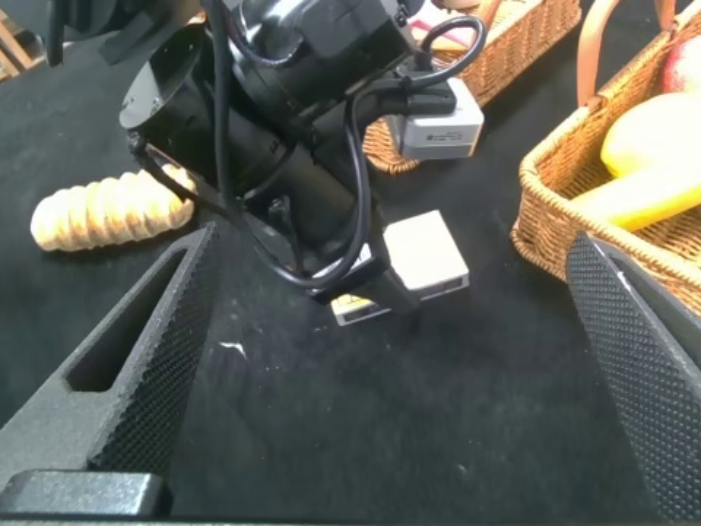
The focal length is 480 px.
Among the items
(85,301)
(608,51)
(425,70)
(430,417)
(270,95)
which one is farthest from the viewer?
(608,51)

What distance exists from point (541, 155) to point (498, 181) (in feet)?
0.27

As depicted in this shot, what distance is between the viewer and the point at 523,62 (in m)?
0.45

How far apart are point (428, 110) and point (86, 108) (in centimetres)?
49.9

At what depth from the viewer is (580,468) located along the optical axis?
25.4cm

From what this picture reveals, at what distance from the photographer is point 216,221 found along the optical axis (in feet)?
1.38

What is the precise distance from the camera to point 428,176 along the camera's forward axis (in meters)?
0.40

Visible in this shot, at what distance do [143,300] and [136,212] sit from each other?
340 millimetres

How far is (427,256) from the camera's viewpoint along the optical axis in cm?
33.6

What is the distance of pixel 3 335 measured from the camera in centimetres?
39.0

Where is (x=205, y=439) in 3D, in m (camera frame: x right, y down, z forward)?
(-0.094, 0.114, 0.306)

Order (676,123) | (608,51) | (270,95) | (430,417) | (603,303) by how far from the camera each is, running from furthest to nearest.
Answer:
(608,51) > (676,123) > (430,417) > (270,95) > (603,303)

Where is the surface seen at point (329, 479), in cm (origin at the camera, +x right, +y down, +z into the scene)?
(-1.2, 12.8, 27.7)

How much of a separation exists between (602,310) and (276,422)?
246 mm

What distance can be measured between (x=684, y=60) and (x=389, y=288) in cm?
28.7

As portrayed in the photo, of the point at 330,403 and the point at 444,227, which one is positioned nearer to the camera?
the point at 330,403

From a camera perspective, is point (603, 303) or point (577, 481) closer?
point (603, 303)

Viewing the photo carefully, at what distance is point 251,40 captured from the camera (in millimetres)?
204

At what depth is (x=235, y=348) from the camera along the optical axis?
0.34m

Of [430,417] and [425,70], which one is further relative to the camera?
[430,417]

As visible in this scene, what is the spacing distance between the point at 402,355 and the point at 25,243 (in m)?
0.38

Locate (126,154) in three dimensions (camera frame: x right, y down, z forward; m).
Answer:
(-0.236, -0.115, 0.504)

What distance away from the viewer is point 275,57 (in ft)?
0.66
